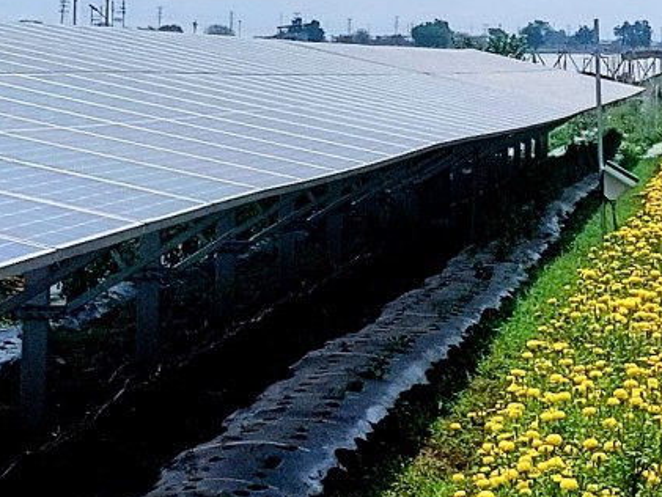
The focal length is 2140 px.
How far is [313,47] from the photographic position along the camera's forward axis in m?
40.7

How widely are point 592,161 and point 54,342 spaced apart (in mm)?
28465

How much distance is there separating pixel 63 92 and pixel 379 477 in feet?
17.2

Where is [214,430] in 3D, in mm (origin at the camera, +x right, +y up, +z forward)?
(-662, -1029, 12180)

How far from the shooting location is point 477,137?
63.9 ft

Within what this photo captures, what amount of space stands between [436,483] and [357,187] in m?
11.3

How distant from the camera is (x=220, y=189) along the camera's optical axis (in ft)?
31.4

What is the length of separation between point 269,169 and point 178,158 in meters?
0.56

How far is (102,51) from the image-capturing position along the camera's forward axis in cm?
2317

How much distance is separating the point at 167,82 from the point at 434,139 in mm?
3018

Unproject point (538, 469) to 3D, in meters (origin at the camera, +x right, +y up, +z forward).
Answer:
(0.74, -0.80, 8.02)

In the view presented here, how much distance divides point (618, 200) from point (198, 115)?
18501 millimetres

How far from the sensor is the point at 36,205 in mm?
7784

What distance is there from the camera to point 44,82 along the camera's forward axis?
51.4ft

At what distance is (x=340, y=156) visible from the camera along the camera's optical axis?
13.2 meters

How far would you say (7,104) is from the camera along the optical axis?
41.8 feet

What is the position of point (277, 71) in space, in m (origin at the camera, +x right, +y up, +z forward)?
(-0.66, 2.13, 25.97)

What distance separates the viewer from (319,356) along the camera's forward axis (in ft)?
48.5
